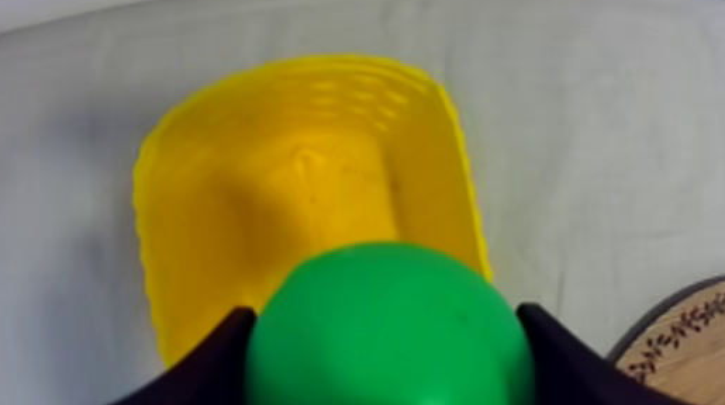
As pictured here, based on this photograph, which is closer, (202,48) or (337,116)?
(337,116)

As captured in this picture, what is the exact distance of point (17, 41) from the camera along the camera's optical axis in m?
0.437

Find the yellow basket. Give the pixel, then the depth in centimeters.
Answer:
[304, 153], 39.7 centimeters

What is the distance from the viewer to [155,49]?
43.2 centimetres

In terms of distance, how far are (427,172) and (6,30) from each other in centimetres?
42.9

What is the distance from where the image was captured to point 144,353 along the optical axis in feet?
1.327

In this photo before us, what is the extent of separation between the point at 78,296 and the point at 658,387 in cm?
48.8

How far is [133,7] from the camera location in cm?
43.7

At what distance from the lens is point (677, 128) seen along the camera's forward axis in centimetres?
41.6

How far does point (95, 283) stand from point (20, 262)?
3.27 inches

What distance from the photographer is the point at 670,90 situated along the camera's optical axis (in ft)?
1.380

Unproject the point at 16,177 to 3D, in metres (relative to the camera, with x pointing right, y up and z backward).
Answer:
(-0.314, 0.025, -0.421)

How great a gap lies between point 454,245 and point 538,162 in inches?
5.45

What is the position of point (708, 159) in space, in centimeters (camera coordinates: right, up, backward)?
(30.5, 4.1, -41.1)

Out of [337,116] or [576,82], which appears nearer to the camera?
[337,116]

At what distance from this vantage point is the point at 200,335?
1.064 feet

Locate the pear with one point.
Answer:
[390, 359]

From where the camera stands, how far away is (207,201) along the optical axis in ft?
1.208

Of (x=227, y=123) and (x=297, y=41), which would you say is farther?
(x=297, y=41)
